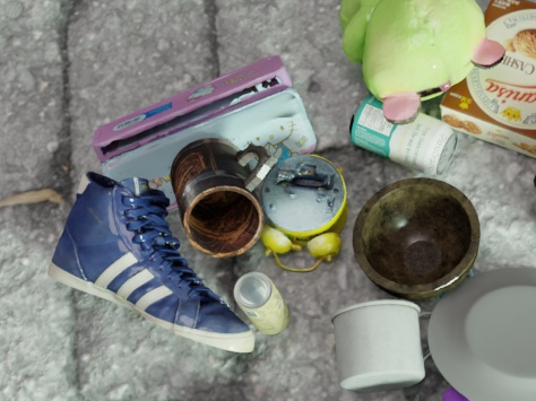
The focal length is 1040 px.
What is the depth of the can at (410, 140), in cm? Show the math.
Edge pixels: (354, 114), (454, 156)
True size ~ 10.8 cm
Size in pixels = sqrt((454 - 354)**2 + (156 - 114)**2) = 108 px
Depth = focal length * true size / size in pixels = 1040 * 10.8 / 108 = 104.0 cm
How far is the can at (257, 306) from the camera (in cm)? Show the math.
Edge pixels: (242, 275), (280, 332)
True size ~ 6.5 cm
Size in pixels = sqrt((280 - 242)**2 + (332 - 275)**2) = 69 px
Depth = focal length * true size / size in pixels = 1040 * 6.5 / 69 = 98.0 cm
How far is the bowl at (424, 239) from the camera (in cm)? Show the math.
Edge pixels: (352, 239), (480, 239)
True size ~ 12.3 cm
Size in pixels = 480 - 352 = 128 px
Depth = focal length * true size / size in pixels = 1040 * 12.3 / 128 = 99.9 cm
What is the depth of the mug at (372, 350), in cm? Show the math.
Edge pixels: (334, 344), (422, 344)
True size ~ 8.2 cm
Size in pixels = 422 - 334 = 88 px
Depth = focal length * true size / size in pixels = 1040 * 8.2 / 88 = 96.9 cm
